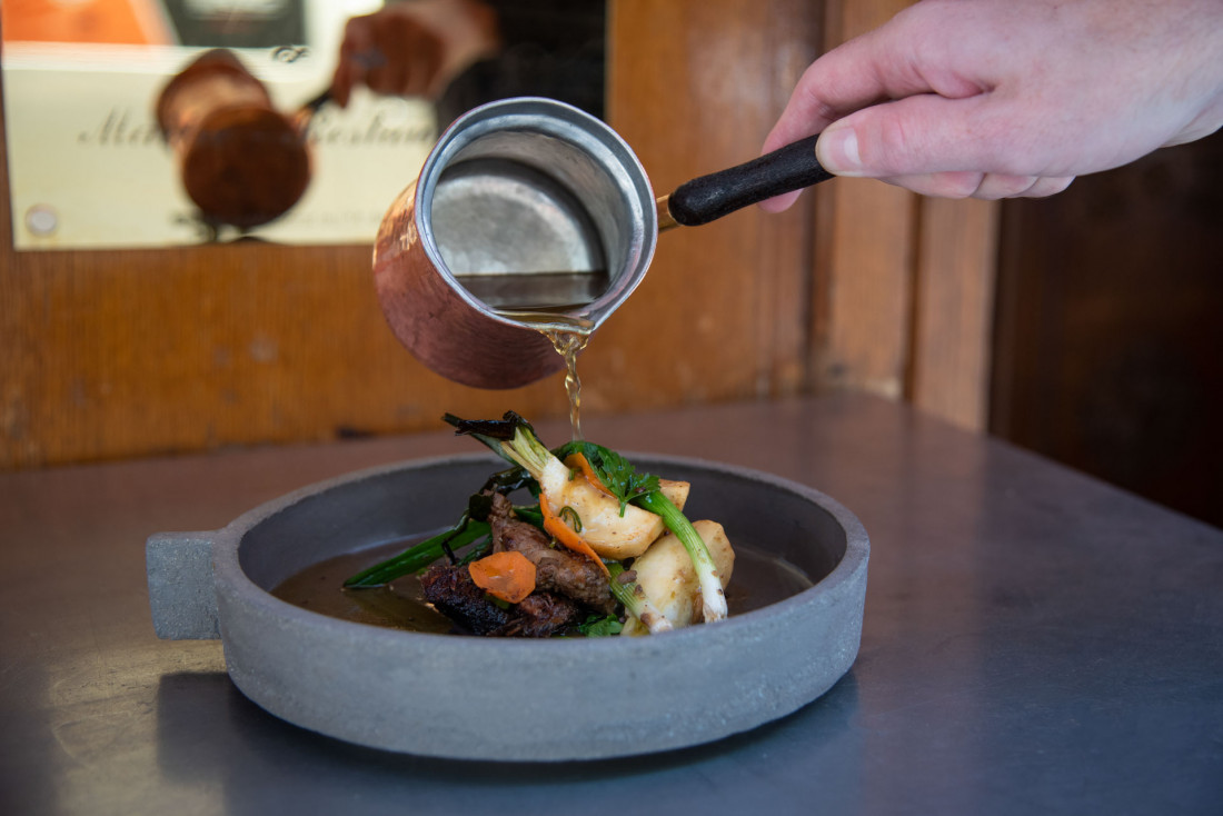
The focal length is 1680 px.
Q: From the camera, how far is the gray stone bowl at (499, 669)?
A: 50.3 centimeters
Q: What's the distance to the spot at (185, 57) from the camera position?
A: 84.0 centimeters
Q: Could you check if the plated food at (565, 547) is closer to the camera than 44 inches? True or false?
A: true
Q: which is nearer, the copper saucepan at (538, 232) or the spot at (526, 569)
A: the spot at (526, 569)
